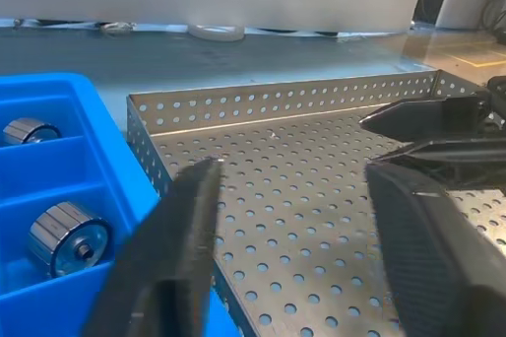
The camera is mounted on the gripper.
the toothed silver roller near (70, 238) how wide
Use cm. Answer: 3.6
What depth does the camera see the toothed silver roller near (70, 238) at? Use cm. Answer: 18.2
